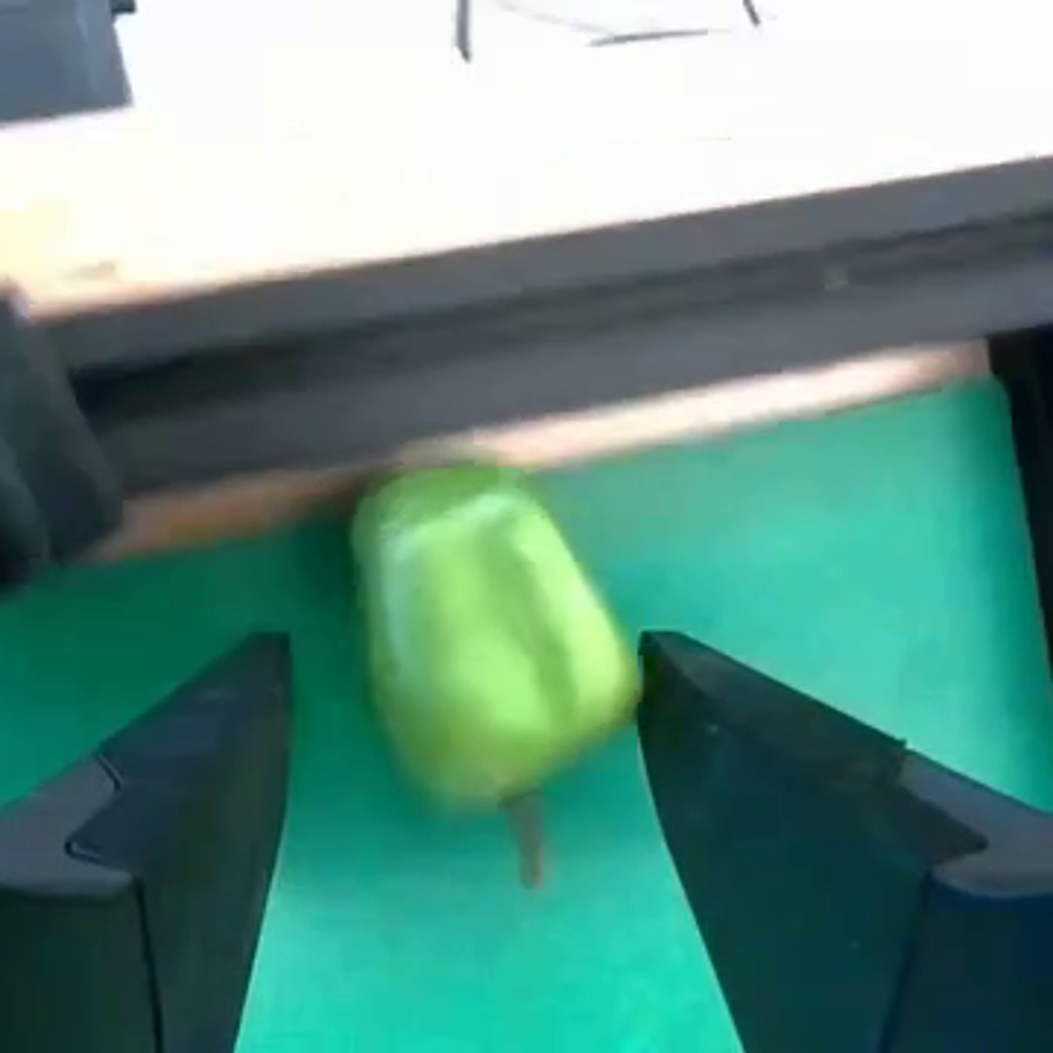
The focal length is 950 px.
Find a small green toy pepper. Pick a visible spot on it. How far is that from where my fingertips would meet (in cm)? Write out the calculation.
Where the fingertips would meet: pixel (495, 690), depth ≈ 10.9 cm
Small green toy pepper: pixel (487, 644), depth ≈ 9.8 cm
Ahead = object depth − fingertip depth = 9.8 − 10.9 = -1.1 cm
Right of the fingertips ≈ -0.2 cm
Down from the fingertips ≈ -0.7 cm
Total distance = √(ahead² + right² + down²) = √((-1.1)² + (-0.2)² + (-0.7)²) = 1.3 cm
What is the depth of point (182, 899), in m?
0.066
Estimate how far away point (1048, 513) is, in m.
0.137
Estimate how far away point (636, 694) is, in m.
0.102
